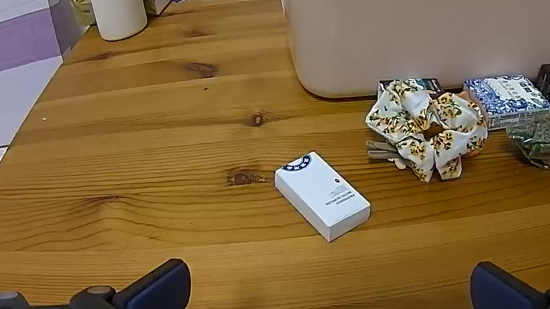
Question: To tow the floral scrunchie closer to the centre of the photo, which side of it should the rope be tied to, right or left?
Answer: left

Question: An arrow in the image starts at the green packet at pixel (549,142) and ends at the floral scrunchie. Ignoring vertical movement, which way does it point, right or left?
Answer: left

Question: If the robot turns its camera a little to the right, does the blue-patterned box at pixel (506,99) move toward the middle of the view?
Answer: yes

